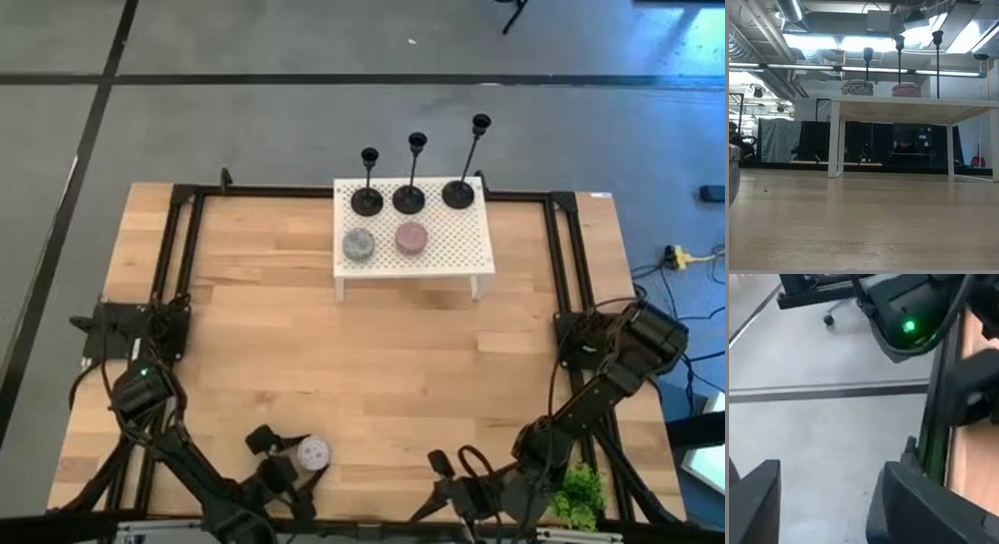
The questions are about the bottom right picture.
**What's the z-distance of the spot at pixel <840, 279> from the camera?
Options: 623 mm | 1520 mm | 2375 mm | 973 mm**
623 mm

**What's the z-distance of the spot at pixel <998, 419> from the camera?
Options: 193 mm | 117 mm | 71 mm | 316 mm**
316 mm

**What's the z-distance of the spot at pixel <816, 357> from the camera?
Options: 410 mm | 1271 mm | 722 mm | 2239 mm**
2239 mm

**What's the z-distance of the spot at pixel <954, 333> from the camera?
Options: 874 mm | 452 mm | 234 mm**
452 mm

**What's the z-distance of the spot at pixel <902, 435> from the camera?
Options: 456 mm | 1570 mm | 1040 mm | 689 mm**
1570 mm

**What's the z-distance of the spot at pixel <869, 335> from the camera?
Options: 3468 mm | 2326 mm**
2326 mm

